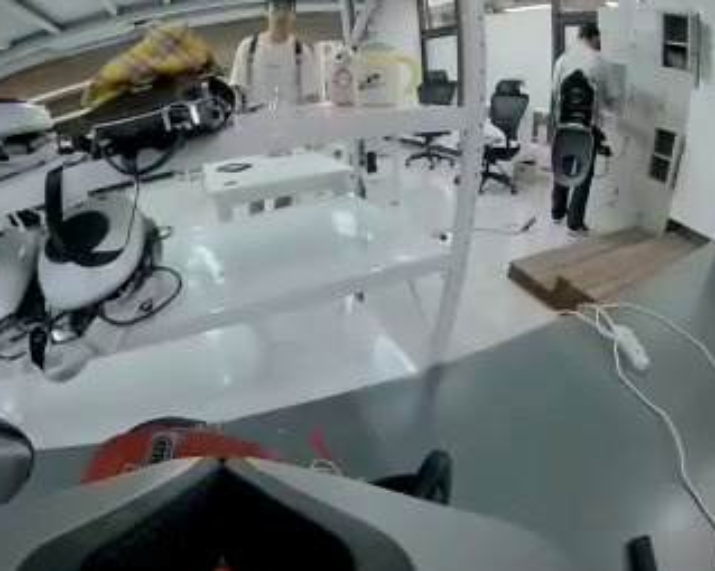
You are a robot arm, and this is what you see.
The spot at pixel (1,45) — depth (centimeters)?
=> Approximately 51.3 centimeters.
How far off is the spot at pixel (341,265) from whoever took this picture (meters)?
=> Approximately 0.911 meters.
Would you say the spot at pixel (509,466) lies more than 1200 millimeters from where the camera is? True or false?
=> False
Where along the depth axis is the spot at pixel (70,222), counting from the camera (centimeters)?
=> The depth is 62.3 centimeters.
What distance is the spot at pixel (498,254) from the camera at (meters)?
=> Looks like 2.473 meters.
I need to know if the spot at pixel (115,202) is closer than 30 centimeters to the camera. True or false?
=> False
